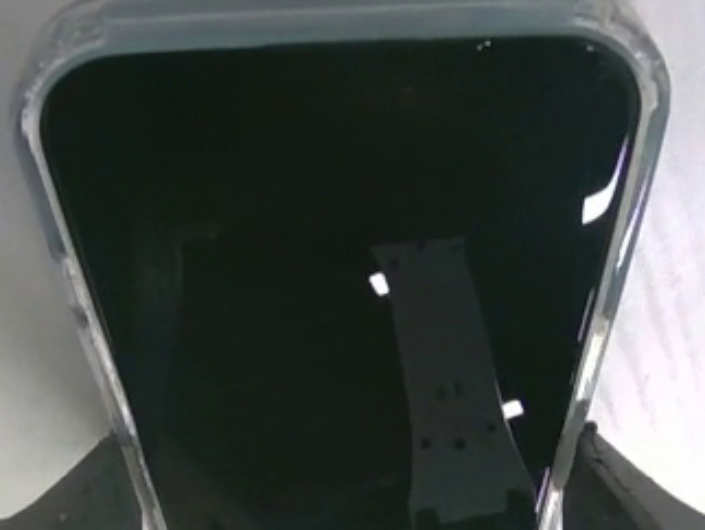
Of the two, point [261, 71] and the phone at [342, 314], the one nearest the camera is point [261, 71].
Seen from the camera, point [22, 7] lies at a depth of 10.0cm.
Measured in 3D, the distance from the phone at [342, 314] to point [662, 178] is 4.8cm.
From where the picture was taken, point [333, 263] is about 11.1cm away.
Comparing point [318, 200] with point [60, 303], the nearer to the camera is point [318, 200].
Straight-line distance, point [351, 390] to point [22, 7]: 6.6cm.
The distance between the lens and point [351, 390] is 12.5cm.
